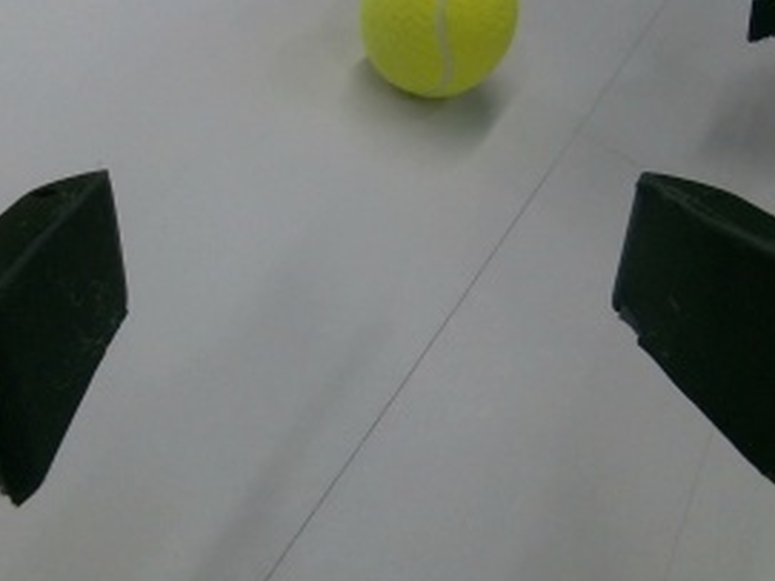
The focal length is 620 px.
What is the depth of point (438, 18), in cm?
23.6
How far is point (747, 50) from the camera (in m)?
0.343
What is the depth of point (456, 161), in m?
0.261
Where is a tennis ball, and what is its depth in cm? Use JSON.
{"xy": [438, 1], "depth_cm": 23.5}
